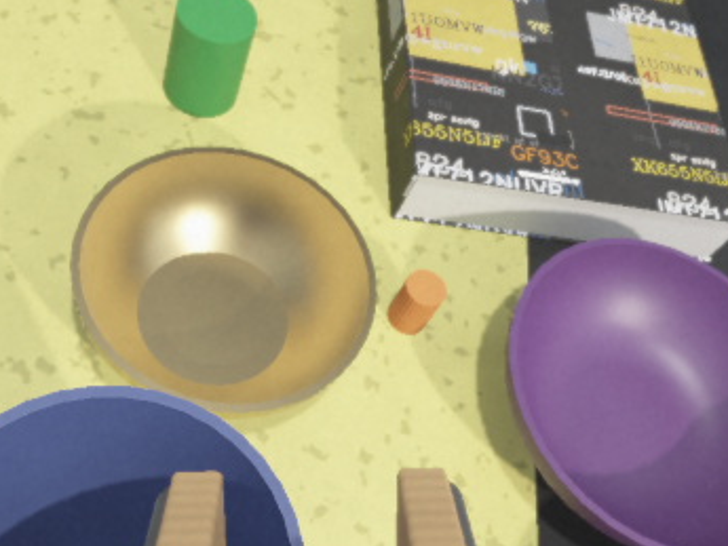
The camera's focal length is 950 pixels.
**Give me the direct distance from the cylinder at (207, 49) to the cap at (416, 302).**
Roughly 12.8 cm in a straight line.

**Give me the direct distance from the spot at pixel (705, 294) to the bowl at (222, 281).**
Roughly 19.9 cm in a straight line.

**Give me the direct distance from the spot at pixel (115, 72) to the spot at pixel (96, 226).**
Roughly 10.4 cm in a straight line.

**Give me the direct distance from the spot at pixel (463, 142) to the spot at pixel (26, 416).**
Roughly 23.5 cm in a straight line.

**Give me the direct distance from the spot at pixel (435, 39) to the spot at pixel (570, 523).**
Roughly 21.4 cm in a straight line.

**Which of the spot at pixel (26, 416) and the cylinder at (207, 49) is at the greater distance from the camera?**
The cylinder at (207, 49), by depth.

